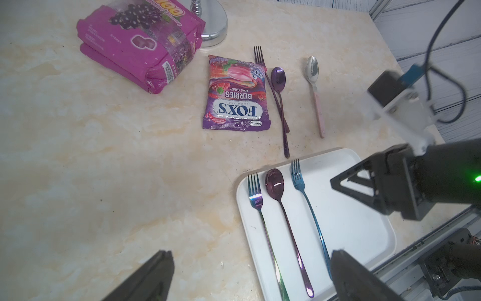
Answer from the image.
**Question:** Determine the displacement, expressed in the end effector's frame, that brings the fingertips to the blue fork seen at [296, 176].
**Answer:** 10.2 centimetres right / 9.4 centimetres down / 21.5 centimetres forward.

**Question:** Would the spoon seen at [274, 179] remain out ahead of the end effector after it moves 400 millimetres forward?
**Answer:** No.

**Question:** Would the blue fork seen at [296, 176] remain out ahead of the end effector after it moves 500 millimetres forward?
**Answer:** No.

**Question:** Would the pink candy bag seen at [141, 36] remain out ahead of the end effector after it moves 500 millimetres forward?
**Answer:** No.

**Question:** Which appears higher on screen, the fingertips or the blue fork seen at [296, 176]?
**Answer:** The blue fork seen at [296, 176].

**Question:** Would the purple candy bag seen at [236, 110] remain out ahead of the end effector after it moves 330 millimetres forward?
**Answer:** No.

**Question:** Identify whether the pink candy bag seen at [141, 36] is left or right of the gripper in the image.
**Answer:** Left.

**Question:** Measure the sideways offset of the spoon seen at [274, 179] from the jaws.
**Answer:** 5.4 centimetres right.

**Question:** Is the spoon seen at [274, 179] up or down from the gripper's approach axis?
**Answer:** Down.

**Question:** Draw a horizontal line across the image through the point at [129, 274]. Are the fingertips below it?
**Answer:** No.

